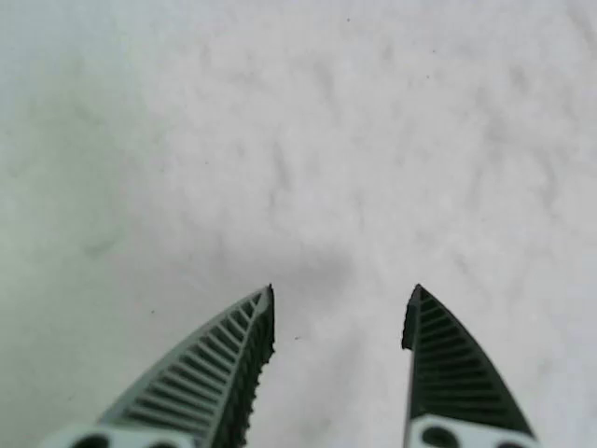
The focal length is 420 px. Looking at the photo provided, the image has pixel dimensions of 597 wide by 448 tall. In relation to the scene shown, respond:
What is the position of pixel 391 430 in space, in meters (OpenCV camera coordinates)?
(0.032, 0.072, 0.147)

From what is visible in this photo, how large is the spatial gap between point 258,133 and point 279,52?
0.100 feet

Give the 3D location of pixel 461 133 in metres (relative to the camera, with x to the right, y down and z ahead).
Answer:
(0.055, -0.031, 0.145)

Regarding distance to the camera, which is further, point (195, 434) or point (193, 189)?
point (193, 189)

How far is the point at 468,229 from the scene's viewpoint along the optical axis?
14.4 centimetres

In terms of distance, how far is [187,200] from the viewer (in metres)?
0.16

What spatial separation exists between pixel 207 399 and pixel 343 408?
78 millimetres

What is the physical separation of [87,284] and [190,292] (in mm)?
42

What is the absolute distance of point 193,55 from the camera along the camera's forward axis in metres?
0.16

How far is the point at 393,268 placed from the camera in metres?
0.15

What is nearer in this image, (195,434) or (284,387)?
(195,434)

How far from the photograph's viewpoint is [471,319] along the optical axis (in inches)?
5.64

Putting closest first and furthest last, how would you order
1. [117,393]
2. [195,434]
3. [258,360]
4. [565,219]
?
[195,434], [258,360], [565,219], [117,393]

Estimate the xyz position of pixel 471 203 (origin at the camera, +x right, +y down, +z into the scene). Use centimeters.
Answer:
(5.8, -0.7, 14.4)

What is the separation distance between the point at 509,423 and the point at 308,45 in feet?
0.43

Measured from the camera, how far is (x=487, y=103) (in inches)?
5.65

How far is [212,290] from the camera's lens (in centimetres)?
15.7

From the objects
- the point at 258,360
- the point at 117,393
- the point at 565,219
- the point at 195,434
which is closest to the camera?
the point at 195,434

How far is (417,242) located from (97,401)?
13.5cm

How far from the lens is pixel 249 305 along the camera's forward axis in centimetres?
11.6

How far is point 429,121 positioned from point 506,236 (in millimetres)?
47

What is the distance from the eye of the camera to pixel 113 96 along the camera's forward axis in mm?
164

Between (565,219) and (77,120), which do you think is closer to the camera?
(565,219)
